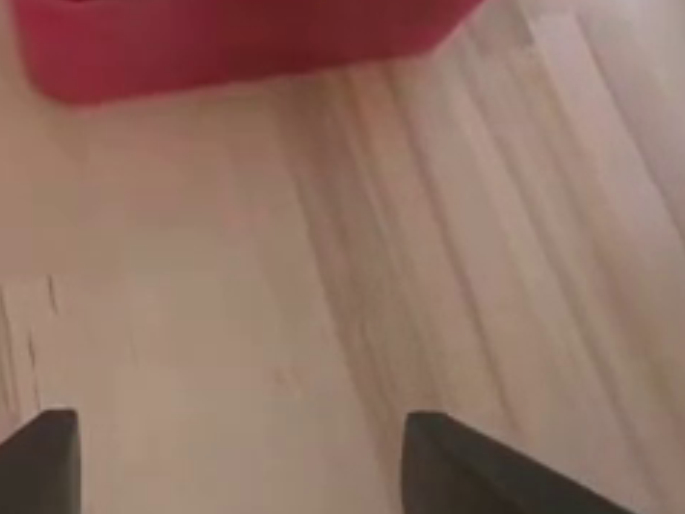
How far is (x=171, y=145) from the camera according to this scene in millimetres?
331

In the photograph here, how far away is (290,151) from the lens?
345mm

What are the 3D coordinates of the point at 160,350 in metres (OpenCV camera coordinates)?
(-0.060, 0.031, 0.300)

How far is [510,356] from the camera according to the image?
1.112 feet

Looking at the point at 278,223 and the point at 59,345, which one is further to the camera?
the point at 278,223

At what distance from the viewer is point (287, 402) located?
0.31 m

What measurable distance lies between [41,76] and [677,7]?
0.894 ft

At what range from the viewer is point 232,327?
311 millimetres

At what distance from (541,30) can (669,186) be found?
8.0 centimetres

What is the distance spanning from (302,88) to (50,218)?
109 mm

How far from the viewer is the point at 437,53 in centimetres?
38.4

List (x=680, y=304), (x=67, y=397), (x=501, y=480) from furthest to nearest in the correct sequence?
1. (x=680, y=304)
2. (x=67, y=397)
3. (x=501, y=480)

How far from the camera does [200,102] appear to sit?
34.2 cm

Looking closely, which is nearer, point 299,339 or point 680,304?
point 299,339

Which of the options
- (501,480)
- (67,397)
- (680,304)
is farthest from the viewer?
(680,304)

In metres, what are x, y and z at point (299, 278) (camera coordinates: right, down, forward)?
(-0.016, 0.008, 0.326)

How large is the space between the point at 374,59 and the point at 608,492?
6.90 inches

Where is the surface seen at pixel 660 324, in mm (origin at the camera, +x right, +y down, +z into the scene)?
(112, 25, 364)

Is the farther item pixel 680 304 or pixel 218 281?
pixel 680 304

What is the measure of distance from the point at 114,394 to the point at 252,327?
0.05 m

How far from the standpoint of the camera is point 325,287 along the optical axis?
328mm

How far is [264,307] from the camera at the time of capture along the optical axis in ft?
1.04

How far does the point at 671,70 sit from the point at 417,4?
0.13 m
